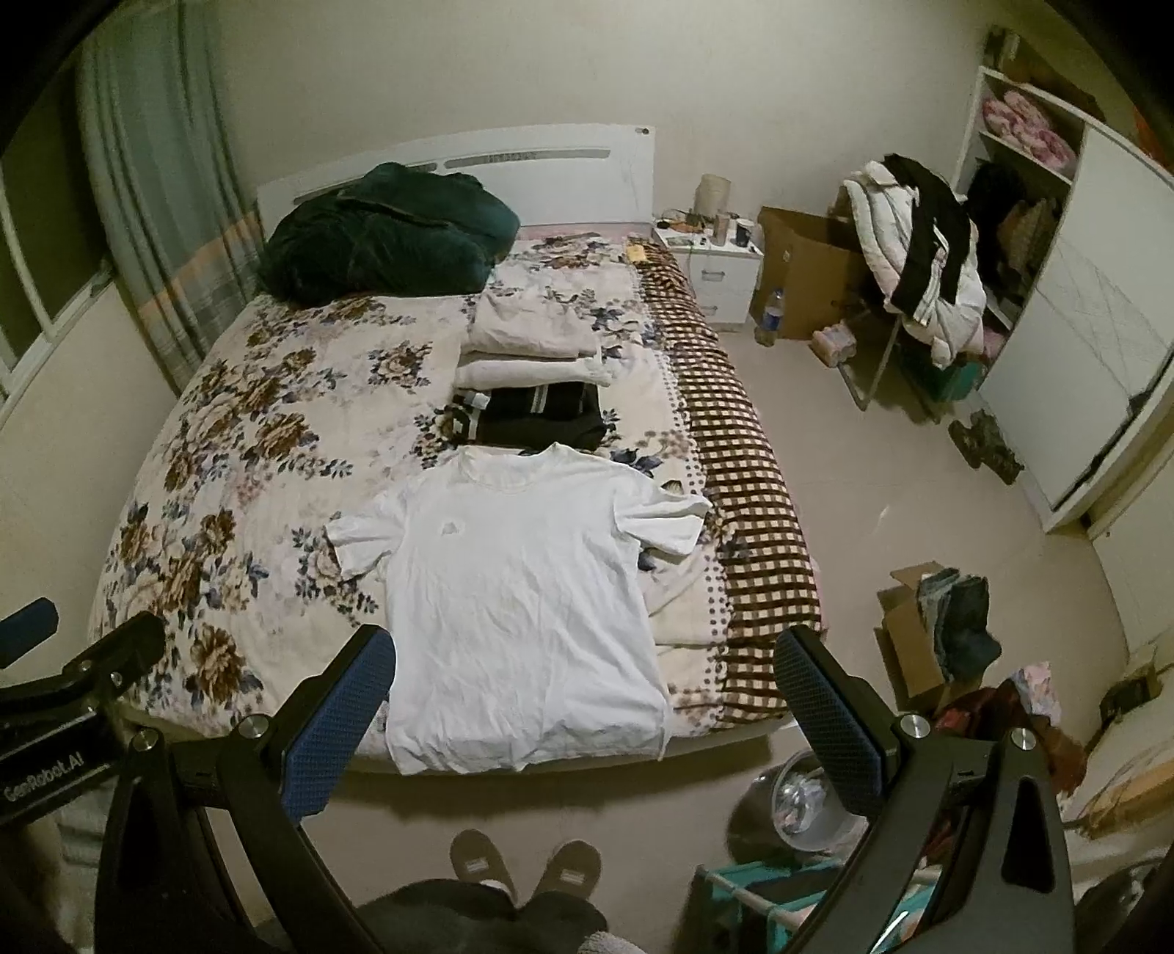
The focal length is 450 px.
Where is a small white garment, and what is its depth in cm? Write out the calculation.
Pixel: (478, 372)
Opposite edges: (456, 372), (605, 366)
Size in the image = √((605 − 456)² + (372 − 366)²) = 149 px
Real size ≈ 26.9 cm
Depth = focal length × real size / size in the image = 450 × 26.9 / 149 = 81.2 cm
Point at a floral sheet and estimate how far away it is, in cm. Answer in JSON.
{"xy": [307, 409], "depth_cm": 92.9}
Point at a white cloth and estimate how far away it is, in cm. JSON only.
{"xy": [519, 627], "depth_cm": 67.1}
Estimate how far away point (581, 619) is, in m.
0.673
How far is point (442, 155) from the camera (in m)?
1.311
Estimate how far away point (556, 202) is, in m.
1.541
